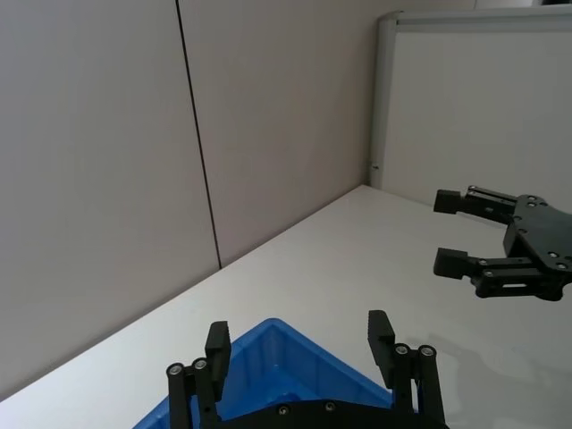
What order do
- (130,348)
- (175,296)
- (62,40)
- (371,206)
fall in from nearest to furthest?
(62,40)
(130,348)
(175,296)
(371,206)

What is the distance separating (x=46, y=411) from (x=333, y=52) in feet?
2.108

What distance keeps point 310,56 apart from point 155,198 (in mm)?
342

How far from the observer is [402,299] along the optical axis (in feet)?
1.646

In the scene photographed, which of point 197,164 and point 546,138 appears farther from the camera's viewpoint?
point 546,138

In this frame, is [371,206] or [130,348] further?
[371,206]

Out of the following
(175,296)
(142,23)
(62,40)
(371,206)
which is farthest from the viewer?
(371,206)

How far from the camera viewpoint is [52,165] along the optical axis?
35.0 cm

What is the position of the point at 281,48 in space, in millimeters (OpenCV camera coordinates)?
(-8, -242, 530)

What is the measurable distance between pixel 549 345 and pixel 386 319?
1.273ft

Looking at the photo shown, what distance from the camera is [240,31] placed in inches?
18.43

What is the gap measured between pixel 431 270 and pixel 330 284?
0.166 metres

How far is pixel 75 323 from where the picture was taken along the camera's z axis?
416 millimetres

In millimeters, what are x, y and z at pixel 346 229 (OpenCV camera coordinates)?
(111, 38, 666)

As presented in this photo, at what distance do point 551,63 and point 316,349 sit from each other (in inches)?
21.41

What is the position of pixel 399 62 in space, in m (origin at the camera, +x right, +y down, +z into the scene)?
(0.219, -0.287, 0.682)

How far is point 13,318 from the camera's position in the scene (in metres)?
0.363

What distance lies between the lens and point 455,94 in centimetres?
63.2

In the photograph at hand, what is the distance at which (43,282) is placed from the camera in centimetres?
37.5

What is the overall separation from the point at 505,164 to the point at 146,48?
594 mm

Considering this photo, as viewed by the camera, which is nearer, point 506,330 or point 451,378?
point 451,378

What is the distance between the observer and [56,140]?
0.347 metres

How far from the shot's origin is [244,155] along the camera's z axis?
54.0 cm
